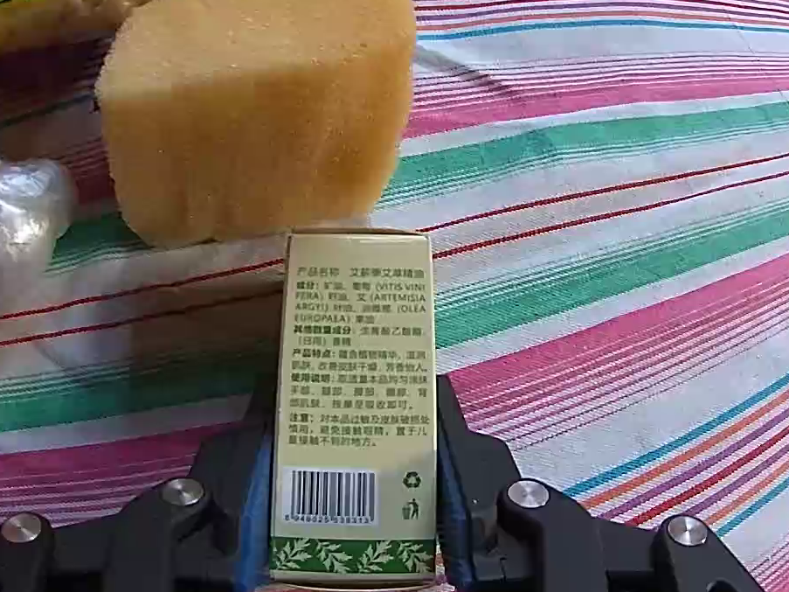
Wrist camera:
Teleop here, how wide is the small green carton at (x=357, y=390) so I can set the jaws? about 0.029 meters
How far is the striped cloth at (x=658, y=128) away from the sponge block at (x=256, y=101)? about 0.142 meters
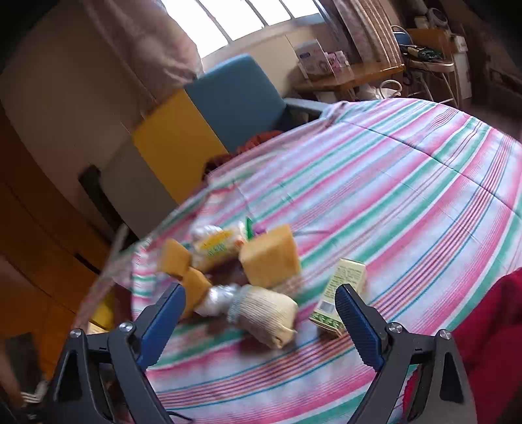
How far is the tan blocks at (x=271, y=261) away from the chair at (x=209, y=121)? about 0.866 meters
